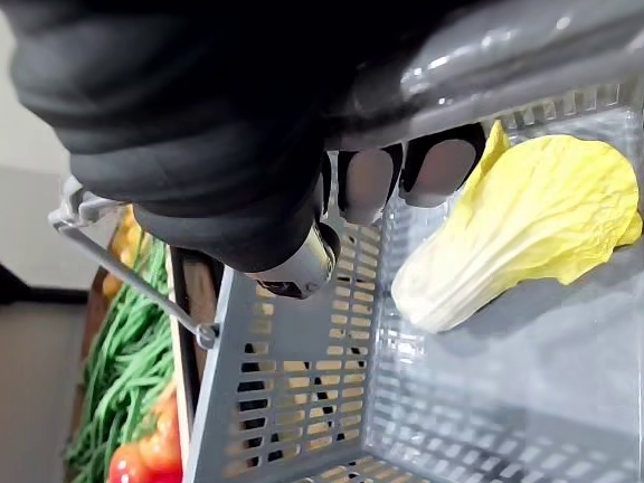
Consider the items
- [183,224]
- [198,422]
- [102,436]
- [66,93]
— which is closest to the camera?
[66,93]

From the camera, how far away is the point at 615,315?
0.245 m

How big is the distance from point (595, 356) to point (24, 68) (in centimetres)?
32.7

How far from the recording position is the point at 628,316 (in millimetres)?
242

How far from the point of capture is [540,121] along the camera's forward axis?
30.9 cm

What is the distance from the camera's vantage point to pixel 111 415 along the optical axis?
58.3cm

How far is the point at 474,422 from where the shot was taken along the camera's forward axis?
0.281 metres

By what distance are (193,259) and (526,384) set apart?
559 millimetres

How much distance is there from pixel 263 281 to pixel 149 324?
63.0 centimetres

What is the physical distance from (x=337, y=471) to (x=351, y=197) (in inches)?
11.35

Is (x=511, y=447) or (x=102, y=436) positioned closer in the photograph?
(x=511, y=447)

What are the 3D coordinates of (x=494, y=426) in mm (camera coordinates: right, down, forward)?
(138, 149, 272)

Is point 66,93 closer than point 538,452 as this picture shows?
Yes

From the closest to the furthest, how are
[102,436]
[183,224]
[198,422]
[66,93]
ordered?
1. [66,93]
2. [183,224]
3. [198,422]
4. [102,436]

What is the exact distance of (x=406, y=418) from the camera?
0.315 m

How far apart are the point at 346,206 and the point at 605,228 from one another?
21.8 cm

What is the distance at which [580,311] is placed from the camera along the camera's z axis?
255 millimetres

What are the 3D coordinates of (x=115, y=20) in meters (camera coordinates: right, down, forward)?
(-0.025, -0.027, 0.040)

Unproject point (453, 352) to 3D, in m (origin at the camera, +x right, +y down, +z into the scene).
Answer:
(0.117, 0.099, 0.304)

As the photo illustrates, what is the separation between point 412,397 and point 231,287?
200 millimetres

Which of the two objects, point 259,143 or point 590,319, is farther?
point 590,319

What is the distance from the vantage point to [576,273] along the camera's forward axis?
0.802 feet

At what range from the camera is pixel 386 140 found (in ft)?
0.237
